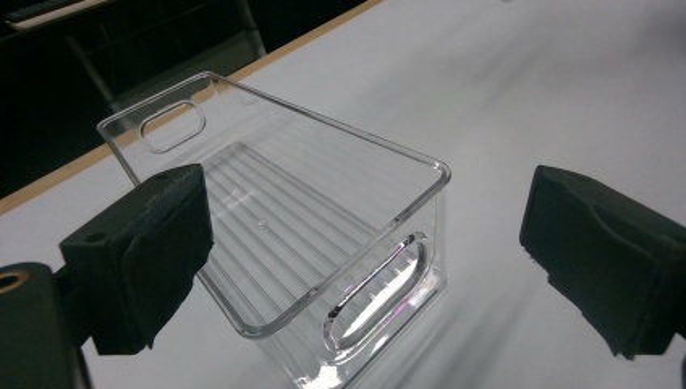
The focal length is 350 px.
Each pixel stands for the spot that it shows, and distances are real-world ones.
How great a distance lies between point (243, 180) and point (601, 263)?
266 mm

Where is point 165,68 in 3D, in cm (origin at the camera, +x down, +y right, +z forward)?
(-60.8, -85.6, 168.6)

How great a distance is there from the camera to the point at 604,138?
0.24 metres

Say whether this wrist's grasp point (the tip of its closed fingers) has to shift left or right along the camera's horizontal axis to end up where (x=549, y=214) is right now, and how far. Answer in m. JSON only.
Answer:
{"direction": "right", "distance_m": 0.042}

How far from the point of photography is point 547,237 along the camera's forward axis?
0.294 feet

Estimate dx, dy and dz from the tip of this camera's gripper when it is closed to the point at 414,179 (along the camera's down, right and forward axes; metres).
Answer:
(-0.009, 0.024, 0.053)

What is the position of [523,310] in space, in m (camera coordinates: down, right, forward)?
(0.055, 0.086, 0.167)

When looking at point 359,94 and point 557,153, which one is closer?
point 557,153

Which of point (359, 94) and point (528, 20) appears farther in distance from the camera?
point (528, 20)

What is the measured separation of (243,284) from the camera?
21.5 centimetres

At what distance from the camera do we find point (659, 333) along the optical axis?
6.6cm

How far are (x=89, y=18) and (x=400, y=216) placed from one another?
3.651ft

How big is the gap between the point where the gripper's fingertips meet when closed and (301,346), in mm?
58

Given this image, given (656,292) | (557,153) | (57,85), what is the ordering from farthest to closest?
1. (57,85)
2. (557,153)
3. (656,292)

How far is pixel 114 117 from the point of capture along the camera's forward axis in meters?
0.27

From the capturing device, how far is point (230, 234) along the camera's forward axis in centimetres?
25.2

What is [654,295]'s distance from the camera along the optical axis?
2.46 inches

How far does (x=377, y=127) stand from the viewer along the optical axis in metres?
0.32

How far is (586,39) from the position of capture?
35.7cm

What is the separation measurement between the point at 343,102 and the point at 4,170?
5.265ft

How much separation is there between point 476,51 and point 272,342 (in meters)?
0.39

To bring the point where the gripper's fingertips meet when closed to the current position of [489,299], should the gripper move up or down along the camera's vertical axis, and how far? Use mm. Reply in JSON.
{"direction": "down", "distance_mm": 50}

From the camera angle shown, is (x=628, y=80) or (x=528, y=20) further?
(x=528, y=20)

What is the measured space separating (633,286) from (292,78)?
43.3 centimetres

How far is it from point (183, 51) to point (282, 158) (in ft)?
5.71

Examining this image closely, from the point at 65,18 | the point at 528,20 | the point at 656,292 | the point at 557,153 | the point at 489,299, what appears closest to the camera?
the point at 656,292

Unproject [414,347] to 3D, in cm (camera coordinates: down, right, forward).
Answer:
(7.2, 3.4, 16.5)
